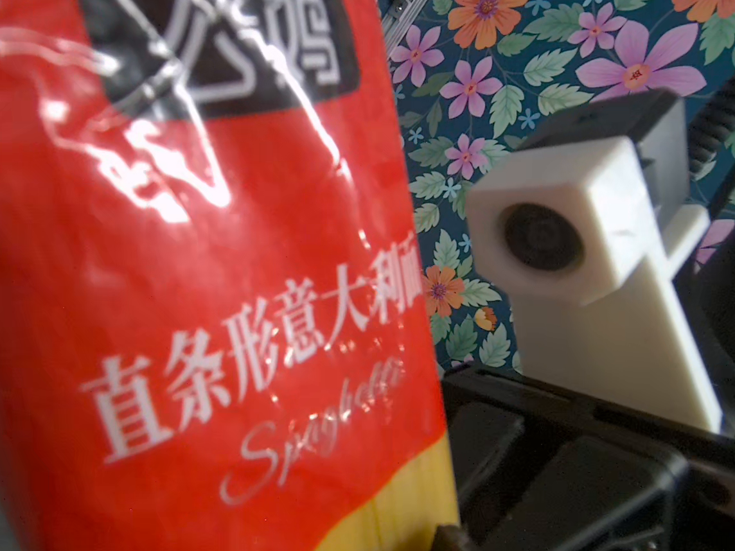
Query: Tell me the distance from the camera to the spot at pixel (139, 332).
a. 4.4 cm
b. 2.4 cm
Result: a
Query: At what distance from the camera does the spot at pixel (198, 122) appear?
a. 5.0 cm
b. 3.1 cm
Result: a
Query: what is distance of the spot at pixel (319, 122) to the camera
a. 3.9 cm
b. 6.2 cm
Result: b
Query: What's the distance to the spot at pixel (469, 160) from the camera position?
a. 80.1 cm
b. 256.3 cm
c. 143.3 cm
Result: a
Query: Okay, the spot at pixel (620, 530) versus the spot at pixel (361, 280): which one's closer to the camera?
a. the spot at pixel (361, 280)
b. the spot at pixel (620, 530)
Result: a
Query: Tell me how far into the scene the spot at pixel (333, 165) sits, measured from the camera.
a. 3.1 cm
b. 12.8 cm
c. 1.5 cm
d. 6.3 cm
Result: d
